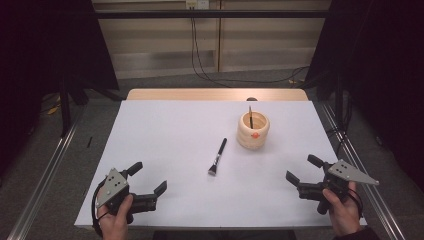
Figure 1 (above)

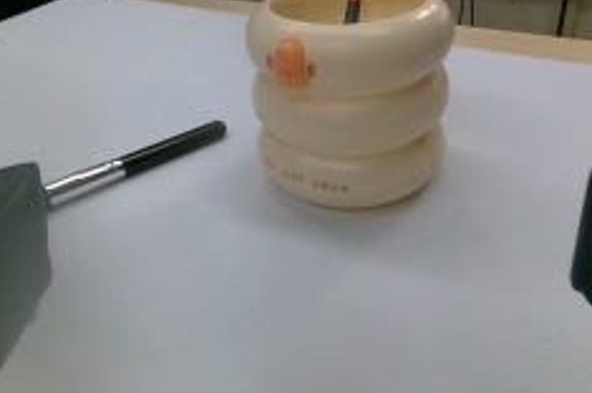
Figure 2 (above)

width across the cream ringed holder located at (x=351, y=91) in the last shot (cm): 9.6
